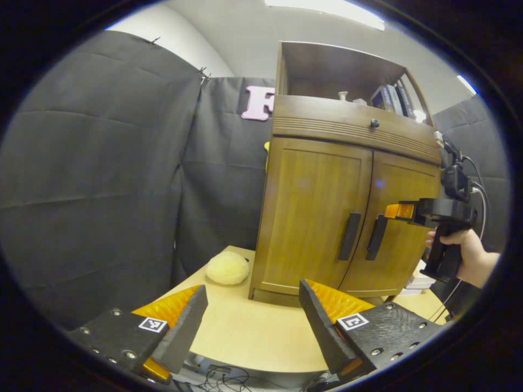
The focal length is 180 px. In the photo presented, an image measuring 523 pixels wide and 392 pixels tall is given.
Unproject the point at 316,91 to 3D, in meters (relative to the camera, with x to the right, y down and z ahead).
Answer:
(0.305, -0.627, 0.739)

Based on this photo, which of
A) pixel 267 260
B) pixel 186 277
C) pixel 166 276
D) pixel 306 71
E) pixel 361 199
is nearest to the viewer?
pixel 361 199

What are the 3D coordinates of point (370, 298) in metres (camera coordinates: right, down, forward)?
(0.475, 0.488, 0.503)

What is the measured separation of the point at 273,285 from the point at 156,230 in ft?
2.251

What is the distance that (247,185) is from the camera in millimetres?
1036

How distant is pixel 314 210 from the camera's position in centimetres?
47.4

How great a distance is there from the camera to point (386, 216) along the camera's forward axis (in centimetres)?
39.6

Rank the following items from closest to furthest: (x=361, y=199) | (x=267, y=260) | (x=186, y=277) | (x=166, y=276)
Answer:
(x=361, y=199), (x=267, y=260), (x=166, y=276), (x=186, y=277)

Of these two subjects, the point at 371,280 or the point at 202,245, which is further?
the point at 202,245

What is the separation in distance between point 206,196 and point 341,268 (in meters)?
0.868

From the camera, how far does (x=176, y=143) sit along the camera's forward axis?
2.959 feet

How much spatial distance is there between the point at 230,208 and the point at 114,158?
2.436 feet

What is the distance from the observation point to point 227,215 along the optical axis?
1060 millimetres

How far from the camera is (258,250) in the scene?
52.0 cm

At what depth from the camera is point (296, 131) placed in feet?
1.505

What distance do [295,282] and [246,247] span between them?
60.7cm

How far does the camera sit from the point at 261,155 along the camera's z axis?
1020 millimetres

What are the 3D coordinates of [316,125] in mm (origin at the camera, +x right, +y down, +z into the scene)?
(159, -232, 447)

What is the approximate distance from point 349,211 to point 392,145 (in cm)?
27.4

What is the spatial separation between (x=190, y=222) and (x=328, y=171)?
905 millimetres

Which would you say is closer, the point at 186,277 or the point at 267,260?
the point at 267,260

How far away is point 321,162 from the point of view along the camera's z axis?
45.6cm

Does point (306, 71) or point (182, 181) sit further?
point (182, 181)
